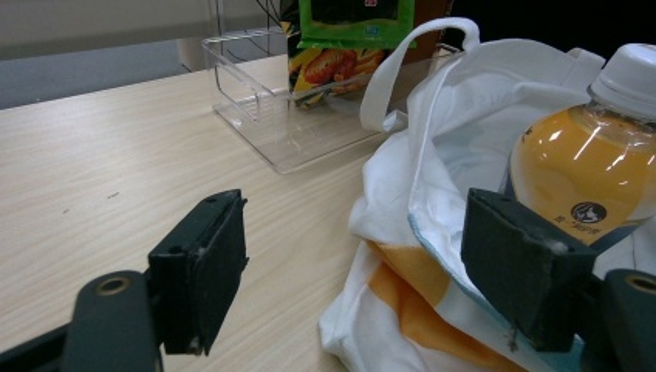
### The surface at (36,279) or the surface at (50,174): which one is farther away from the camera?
the surface at (50,174)

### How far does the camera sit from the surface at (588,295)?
approx. 6.5 centimetres

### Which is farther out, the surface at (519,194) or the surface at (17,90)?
the surface at (17,90)

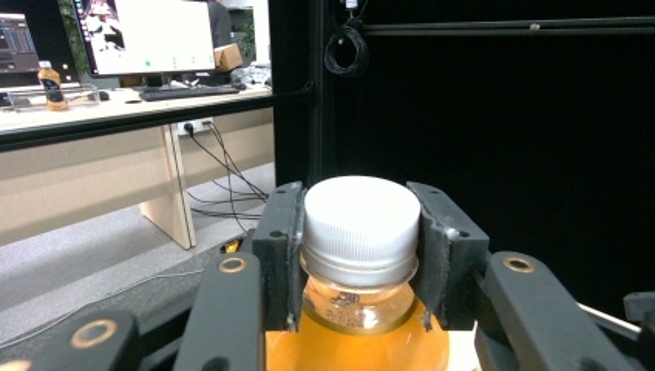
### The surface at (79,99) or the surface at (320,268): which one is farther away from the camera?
the surface at (79,99)

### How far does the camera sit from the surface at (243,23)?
approx. 368.0 centimetres

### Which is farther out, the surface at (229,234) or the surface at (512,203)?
the surface at (229,234)

